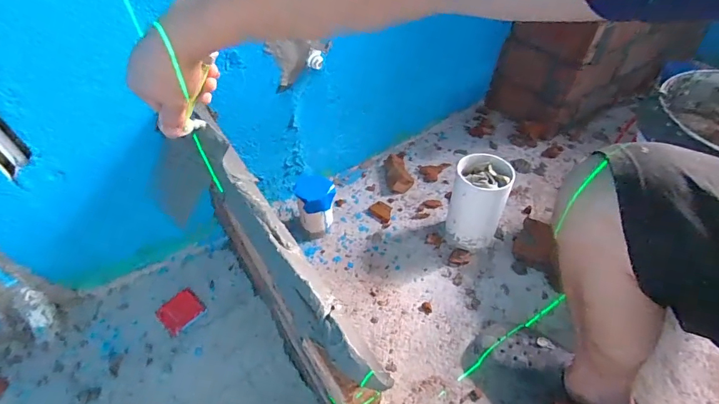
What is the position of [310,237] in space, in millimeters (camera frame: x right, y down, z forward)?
(-113, 83, 900)

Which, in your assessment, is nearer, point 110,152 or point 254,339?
point 110,152

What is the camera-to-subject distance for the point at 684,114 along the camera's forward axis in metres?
0.816

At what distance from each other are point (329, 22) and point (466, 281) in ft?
2.090

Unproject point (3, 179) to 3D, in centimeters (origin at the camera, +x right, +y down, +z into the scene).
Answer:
(-54.9, -3.5, 60.1)

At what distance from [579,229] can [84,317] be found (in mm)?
872

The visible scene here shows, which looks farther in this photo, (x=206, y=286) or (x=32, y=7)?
(x=206, y=286)

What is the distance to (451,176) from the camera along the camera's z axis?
102.6cm

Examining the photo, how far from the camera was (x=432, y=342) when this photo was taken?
2.412ft

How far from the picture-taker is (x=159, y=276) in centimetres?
83.9

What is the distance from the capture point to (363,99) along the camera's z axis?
951 mm

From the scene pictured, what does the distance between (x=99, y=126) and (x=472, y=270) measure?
2.434 ft

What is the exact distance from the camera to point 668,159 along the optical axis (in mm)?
336

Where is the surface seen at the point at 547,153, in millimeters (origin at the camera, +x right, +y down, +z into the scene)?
(529, -136, 1096)

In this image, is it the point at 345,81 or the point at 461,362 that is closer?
the point at 461,362

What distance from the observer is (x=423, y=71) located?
1.067 meters

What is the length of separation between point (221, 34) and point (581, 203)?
0.361 metres

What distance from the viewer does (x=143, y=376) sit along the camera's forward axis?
0.686 metres

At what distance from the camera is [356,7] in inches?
12.22

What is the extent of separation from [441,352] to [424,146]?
1.917ft

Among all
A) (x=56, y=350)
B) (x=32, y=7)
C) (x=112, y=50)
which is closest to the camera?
(x=32, y=7)

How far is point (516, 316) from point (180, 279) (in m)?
0.697

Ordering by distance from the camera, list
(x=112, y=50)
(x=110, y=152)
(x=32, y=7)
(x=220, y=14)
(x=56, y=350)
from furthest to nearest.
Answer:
(x=56, y=350), (x=110, y=152), (x=112, y=50), (x=32, y=7), (x=220, y=14)
